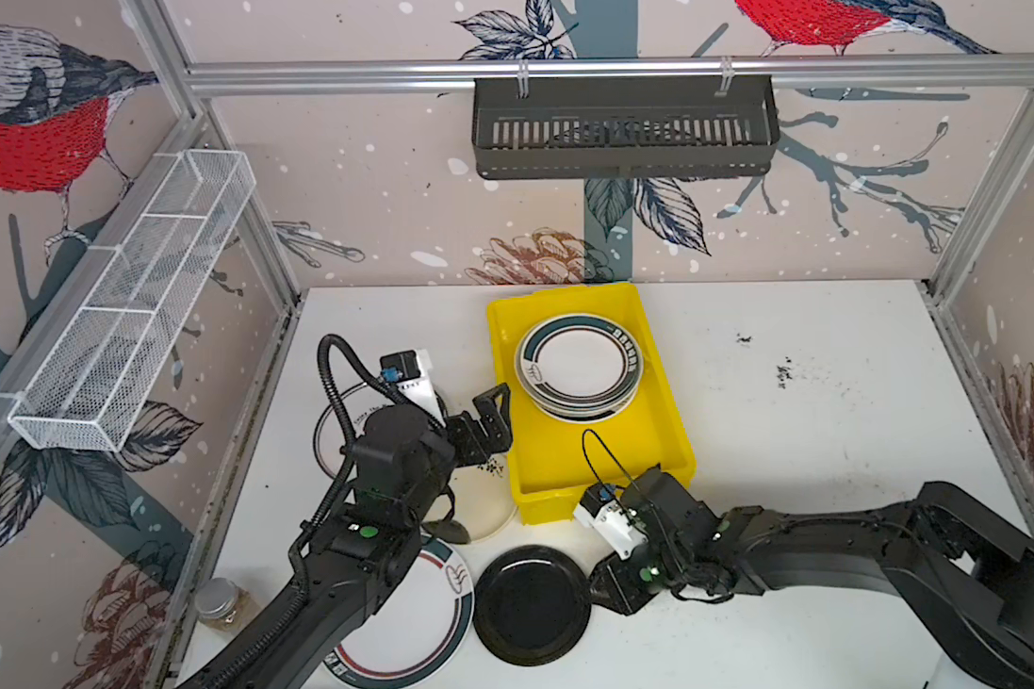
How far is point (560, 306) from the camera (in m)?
1.112
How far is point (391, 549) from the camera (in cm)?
60.4
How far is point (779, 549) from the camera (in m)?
0.615
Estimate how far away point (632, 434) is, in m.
1.040
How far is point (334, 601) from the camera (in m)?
0.540
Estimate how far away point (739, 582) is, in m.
0.673
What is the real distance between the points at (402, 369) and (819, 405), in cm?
68.5
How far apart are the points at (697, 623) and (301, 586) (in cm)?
51.2
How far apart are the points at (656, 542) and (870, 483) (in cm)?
40.2
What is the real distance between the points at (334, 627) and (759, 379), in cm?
76.9
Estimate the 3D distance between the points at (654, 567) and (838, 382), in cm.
52.1
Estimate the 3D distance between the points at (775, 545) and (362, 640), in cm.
52.4
